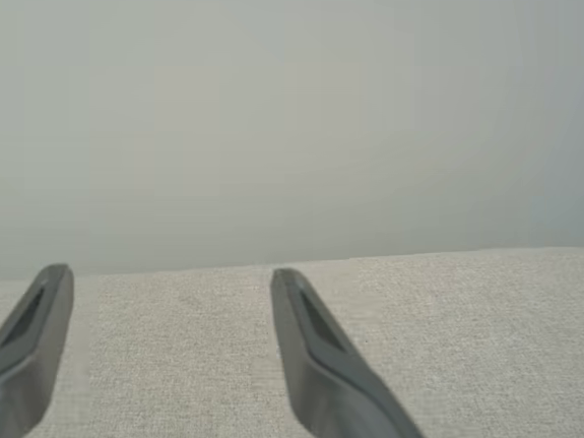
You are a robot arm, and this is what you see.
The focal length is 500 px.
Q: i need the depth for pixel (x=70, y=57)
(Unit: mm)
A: 548 millimeters
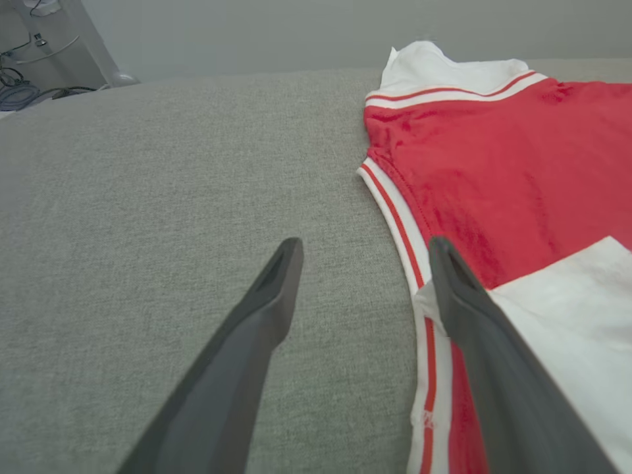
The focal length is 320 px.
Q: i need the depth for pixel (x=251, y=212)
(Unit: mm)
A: 192 millimeters
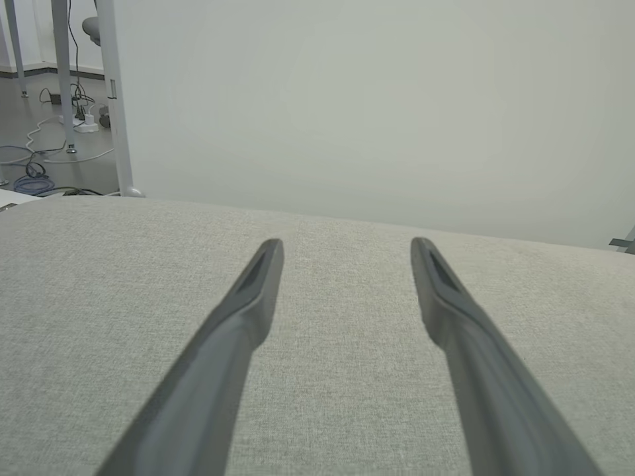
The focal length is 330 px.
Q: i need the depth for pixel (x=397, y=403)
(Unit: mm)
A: 226 millimeters
